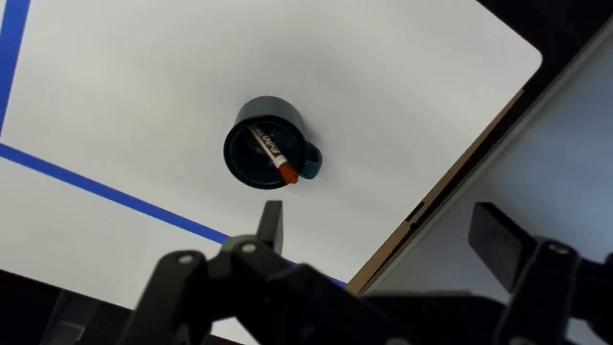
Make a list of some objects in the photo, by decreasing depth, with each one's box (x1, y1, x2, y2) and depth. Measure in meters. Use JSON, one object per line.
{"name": "dark green mug", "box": [224, 96, 322, 189], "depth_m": 0.465}
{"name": "orange marker", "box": [249, 125, 299, 184], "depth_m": 0.431}

